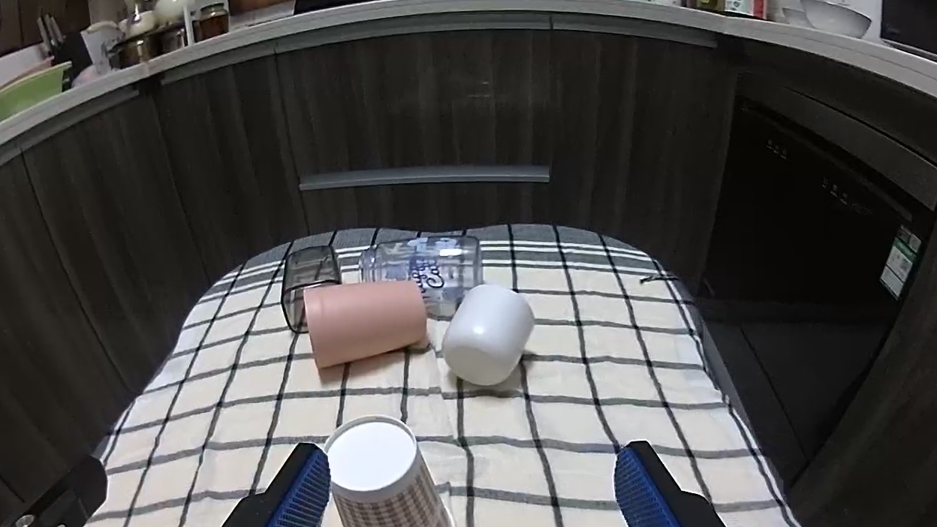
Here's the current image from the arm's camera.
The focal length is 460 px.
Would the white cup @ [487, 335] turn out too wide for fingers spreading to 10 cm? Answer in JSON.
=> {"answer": false}
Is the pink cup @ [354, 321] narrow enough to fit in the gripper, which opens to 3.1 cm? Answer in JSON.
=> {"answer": false}
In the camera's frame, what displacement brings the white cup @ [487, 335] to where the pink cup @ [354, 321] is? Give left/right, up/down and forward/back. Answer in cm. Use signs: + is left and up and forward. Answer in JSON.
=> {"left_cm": 11, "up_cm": 1, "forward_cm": 3}
